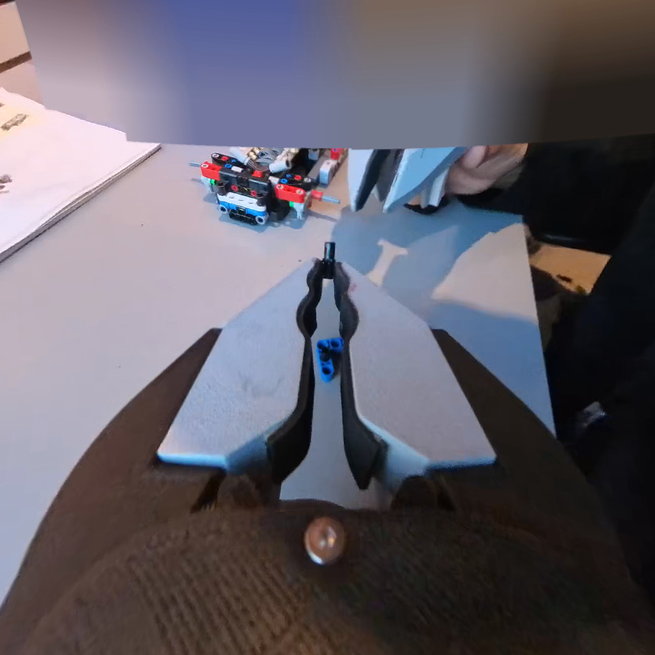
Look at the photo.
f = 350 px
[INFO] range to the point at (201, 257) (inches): 10
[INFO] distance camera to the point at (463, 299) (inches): 10
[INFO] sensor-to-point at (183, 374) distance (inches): 3
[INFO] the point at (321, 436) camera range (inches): 7
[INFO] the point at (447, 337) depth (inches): 4
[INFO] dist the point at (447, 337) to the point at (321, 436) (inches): 4
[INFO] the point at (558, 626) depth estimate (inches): 2
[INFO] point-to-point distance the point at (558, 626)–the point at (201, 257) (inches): 10
